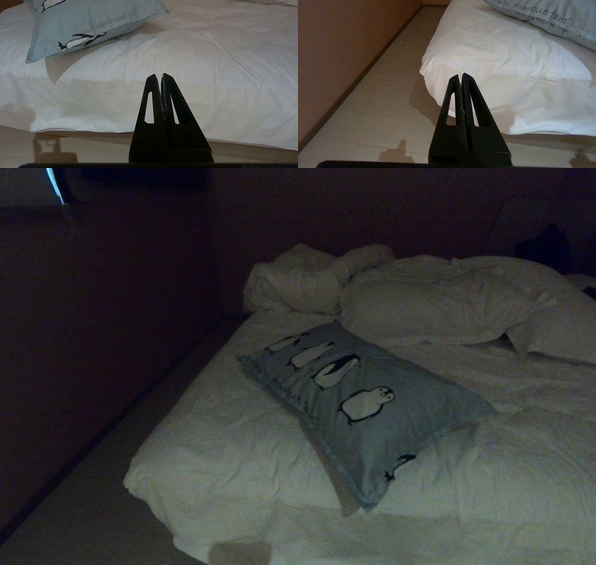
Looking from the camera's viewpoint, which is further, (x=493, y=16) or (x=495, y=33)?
(x=493, y=16)

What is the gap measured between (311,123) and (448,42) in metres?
0.945

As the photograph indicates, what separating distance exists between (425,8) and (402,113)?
5.625 ft

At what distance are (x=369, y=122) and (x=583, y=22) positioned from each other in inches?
42.23

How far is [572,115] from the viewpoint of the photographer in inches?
19.66

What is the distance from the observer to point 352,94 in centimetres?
108.6

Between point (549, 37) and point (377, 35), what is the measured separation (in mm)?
1332

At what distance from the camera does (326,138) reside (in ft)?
2.877

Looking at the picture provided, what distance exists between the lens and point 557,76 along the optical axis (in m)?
0.428

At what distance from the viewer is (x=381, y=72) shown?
1.226 metres

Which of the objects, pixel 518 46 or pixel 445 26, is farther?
pixel 445 26

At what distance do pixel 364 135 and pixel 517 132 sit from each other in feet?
2.678

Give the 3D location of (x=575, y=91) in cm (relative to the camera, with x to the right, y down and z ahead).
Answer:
(37.7, 1.3, 44.4)

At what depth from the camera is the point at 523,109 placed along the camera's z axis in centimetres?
52.6

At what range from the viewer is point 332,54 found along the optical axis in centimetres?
95.5

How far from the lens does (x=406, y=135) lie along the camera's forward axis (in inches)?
33.90

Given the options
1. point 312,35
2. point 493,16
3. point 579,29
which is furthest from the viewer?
point 312,35

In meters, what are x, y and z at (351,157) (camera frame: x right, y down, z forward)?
(-0.505, 0.374, 0.798)

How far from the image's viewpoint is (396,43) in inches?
58.72

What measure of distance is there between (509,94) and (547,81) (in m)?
0.111

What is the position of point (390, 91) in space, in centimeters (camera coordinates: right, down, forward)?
(-41.0, 3.5, 108.9)

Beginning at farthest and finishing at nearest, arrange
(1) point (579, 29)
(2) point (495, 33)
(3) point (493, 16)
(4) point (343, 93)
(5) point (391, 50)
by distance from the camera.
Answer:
(5) point (391, 50) → (4) point (343, 93) → (3) point (493, 16) → (2) point (495, 33) → (1) point (579, 29)

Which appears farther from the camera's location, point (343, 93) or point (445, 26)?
point (343, 93)
